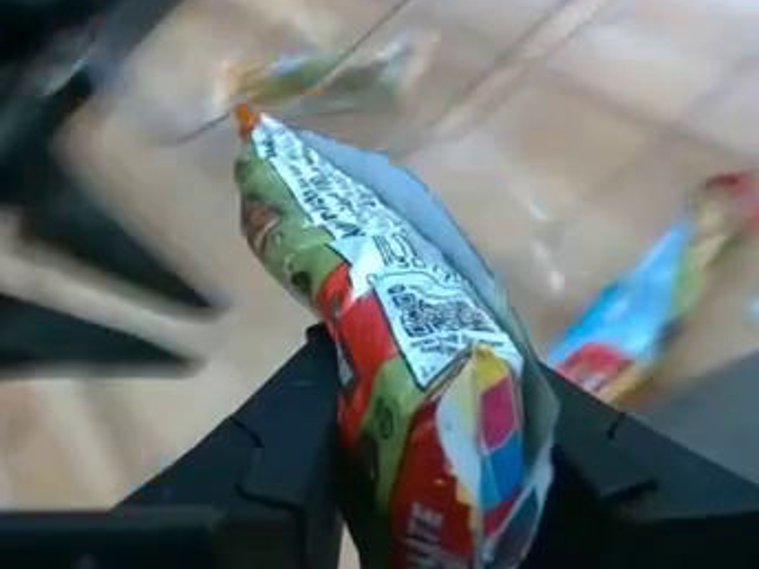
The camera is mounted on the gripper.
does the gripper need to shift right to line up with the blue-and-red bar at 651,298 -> Yes.
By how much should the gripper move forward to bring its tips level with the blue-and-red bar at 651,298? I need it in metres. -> Approx. 0.147 m.
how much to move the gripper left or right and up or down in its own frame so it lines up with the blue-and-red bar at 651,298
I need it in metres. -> 0.103 m right, 0.059 m down.
